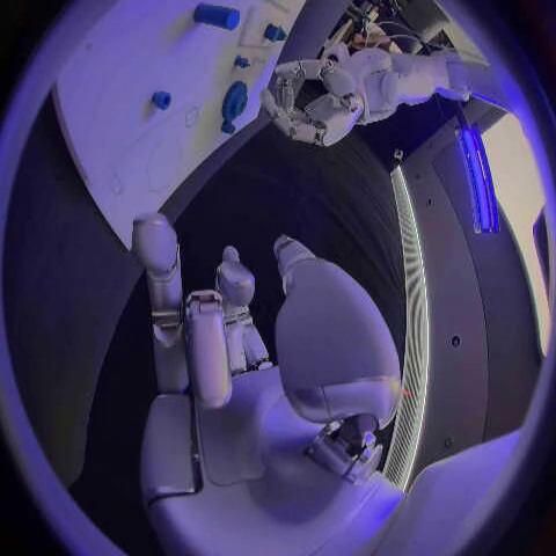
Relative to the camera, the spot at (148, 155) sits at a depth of 0.116 m.
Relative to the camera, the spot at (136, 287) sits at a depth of 0.212 m.
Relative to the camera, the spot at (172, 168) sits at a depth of 0.171 m.
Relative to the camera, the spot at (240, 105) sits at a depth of 0.201 m.
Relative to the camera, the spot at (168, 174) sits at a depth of 0.171 m.
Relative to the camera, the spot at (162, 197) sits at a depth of 0.185 m.
